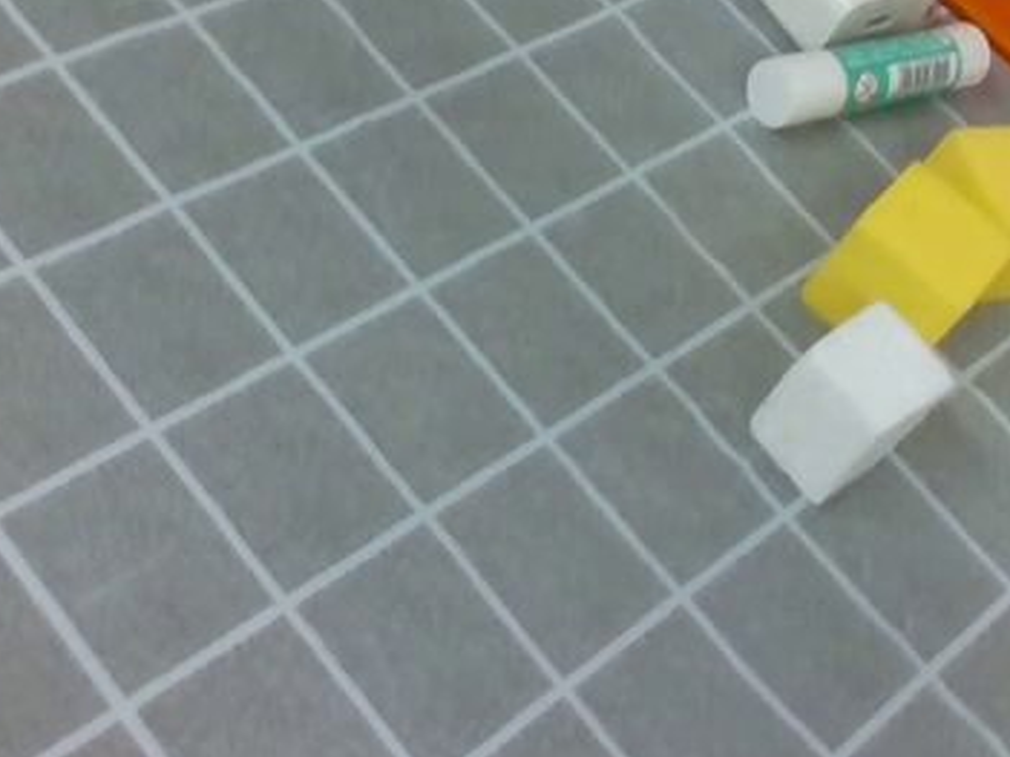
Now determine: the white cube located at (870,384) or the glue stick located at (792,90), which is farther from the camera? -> The glue stick.
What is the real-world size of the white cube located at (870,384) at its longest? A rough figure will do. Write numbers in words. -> Four centimetres.
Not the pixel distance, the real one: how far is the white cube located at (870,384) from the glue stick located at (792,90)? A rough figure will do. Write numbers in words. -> Twelve centimetres.
